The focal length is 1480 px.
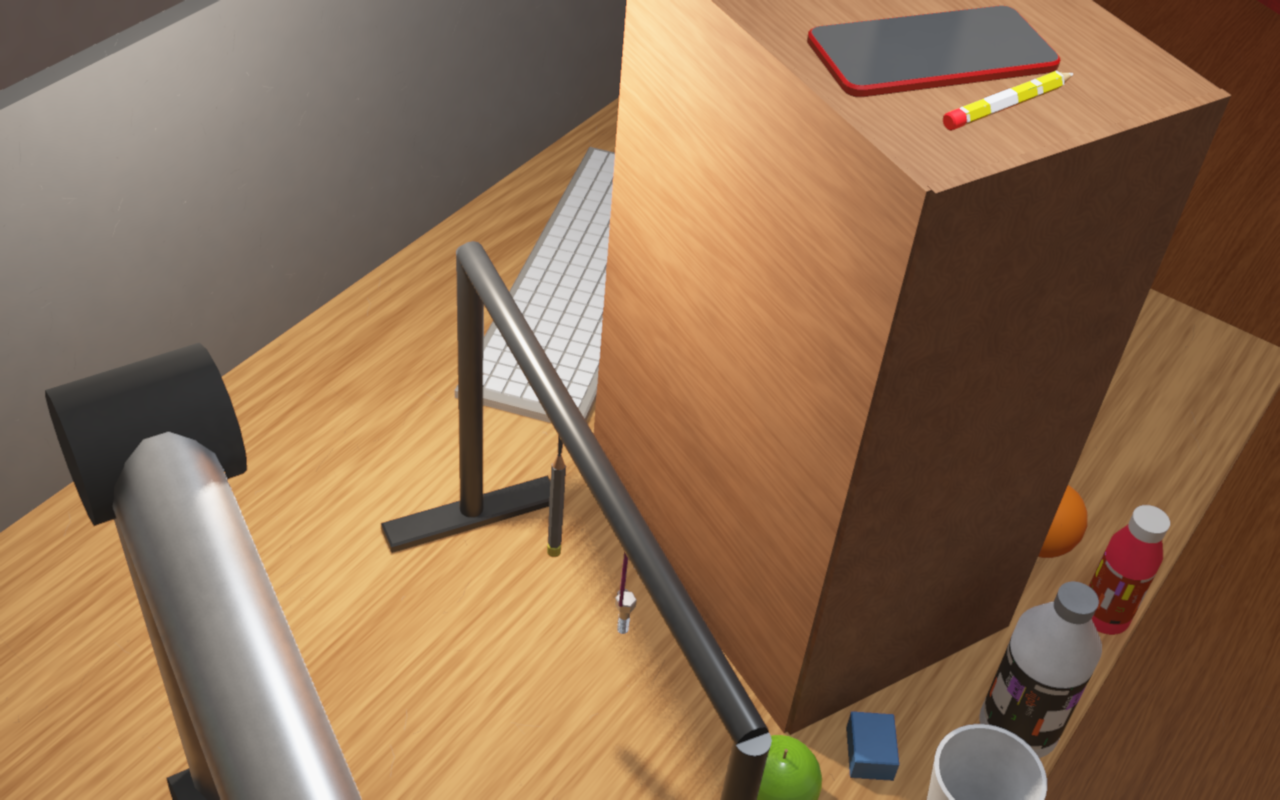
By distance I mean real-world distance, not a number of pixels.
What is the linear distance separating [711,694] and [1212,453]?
81.9cm

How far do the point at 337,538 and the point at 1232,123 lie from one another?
9.699ft

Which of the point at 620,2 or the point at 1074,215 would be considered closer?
the point at 1074,215

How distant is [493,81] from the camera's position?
5.205 ft

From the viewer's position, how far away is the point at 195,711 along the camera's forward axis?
72.4 centimetres

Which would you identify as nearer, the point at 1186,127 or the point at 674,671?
the point at 1186,127

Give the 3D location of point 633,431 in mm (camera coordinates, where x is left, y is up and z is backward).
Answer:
(6, -27, -1266)

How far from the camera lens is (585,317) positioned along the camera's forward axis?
4.965 feet

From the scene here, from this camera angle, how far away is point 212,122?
1262mm

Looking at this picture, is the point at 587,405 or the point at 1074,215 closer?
the point at 1074,215

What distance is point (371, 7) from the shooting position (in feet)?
4.47

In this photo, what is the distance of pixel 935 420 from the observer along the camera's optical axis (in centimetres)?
98.1

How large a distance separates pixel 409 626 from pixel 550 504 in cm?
24.4

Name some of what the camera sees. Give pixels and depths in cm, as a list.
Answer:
- pencil (1004, 100): 87.0 cm

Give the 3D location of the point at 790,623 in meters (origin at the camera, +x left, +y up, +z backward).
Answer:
(-0.114, -0.170, -1.124)

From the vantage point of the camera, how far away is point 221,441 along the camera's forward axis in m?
0.81

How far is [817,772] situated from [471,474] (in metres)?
0.39

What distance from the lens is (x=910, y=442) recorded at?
983 mm
